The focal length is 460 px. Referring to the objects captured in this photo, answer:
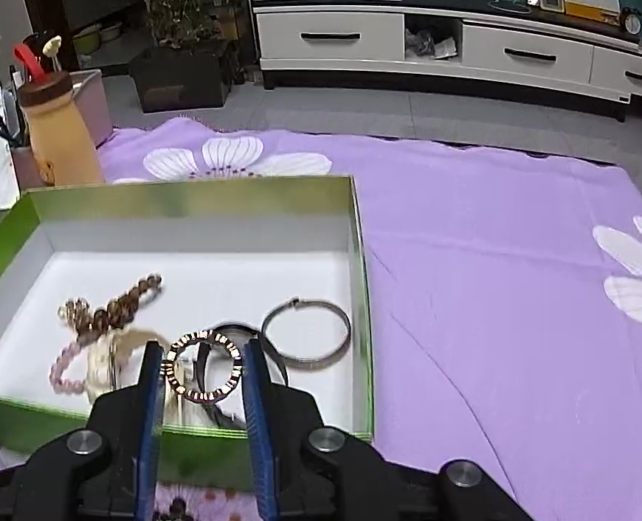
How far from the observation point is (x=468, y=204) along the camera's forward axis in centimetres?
42.5

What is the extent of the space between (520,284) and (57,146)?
453 mm

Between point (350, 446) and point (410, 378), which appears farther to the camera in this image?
point (410, 378)

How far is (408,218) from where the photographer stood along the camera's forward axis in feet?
1.34

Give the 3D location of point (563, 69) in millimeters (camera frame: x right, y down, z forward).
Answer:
(1054, -740, 1573)

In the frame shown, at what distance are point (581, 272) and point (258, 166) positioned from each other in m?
0.35

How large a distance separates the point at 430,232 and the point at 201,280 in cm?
20.1

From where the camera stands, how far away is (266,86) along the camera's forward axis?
1844 mm

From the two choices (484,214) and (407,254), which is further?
(484,214)

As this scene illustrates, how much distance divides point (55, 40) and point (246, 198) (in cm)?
29.4

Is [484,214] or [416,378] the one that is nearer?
[416,378]

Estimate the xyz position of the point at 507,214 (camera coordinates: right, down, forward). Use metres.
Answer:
(0.183, -0.041, 0.413)

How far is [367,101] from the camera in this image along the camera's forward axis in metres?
1.73

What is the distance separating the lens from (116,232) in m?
0.35

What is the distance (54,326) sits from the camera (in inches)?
11.93

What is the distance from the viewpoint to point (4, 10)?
186.0 centimetres

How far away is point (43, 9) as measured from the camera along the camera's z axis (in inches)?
76.89

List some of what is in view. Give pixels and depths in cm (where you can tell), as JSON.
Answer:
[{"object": "stone-set ring bracelet", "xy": [233, 353]}, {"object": "purple cloth", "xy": [508, 314], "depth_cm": 32.0}, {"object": "box", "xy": [353, 276]}]
